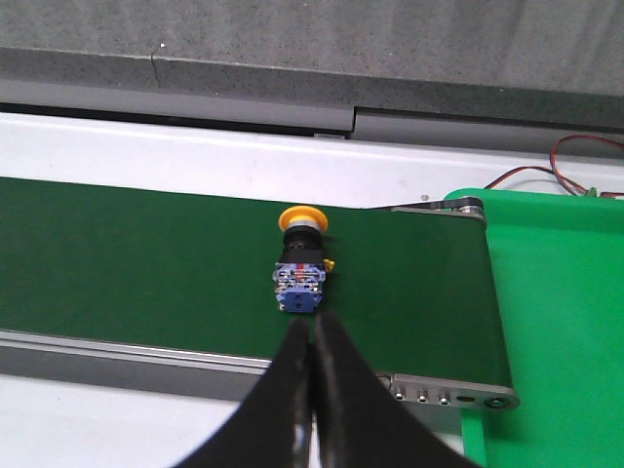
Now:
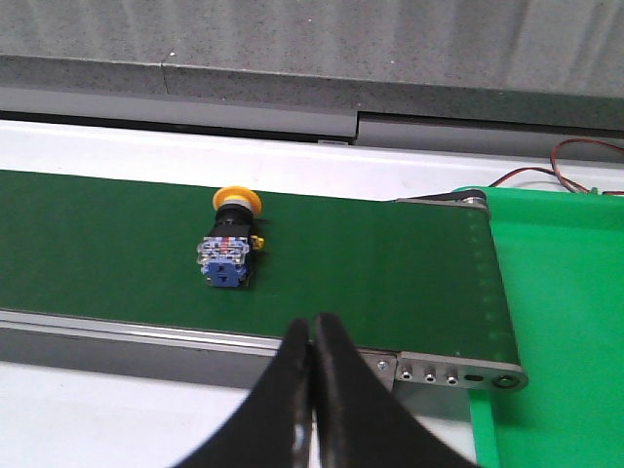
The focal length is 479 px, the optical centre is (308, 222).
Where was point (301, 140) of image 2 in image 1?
[296, 134]
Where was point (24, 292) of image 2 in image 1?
[17, 310]
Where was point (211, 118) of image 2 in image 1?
[204, 111]
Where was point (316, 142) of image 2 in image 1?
[312, 136]
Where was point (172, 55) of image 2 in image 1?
[162, 46]
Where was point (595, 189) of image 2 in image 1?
[594, 189]
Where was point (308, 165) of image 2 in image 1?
[304, 161]
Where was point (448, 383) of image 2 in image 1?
[440, 404]
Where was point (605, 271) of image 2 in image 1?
[601, 277]
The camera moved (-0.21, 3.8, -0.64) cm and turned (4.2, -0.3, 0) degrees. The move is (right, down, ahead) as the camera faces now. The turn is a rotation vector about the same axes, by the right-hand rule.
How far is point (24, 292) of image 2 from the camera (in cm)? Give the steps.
In image 1: (17, 310)
Lens distortion: small
Corrected for the turn = (17, 310) rotated by (-4.2, 0.3, 0) degrees = (16, 347)
Disparity in y = 347 - 292 = 55 px
Pixels from centre = 347 - 222 = 125 px
Depth = (focal length * move down - pixels from centre * move ahead) / disparity = (479 * 3.8 - 125 * (-0.64)) / 55 = (1820.2 - (-80)) / 55 = 1900.2 / 55 = 34.5 cm
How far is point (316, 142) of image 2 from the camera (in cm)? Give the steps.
In image 1: (312, 136)
Lens distortion: small
Corrected for the turn = (312, 136) rotated by (-4.2, 0.3, 0) degrees = (314, 172)
Disparity in y = 172 - 142 = 30 px
Pixels from centre = 172 - 222 = -50 px
Depth = (focal length * move down - pixels from centre * move ahead) / disparity = (479 * 3.8 - (-50) * (-0.64)) / 30 = (1820.2 - 32) / 30 = 1788.2 / 30 = 59.6 cm
